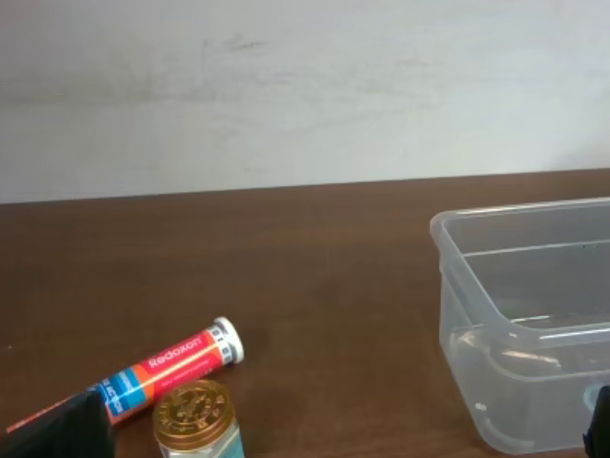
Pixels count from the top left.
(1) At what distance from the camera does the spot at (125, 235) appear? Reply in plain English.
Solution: Maybe 54.0cm.
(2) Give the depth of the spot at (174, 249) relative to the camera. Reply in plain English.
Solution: Its depth is about 51.0cm.
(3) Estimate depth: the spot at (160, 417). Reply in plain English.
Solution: It's roughly 25.8cm from the lens.
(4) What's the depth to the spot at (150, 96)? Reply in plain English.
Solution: Roughly 57.7cm from the viewpoint.
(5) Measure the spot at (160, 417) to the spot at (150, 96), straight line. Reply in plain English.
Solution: About 41.4cm, straight-line.
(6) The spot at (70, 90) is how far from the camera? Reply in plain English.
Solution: 57.3cm.
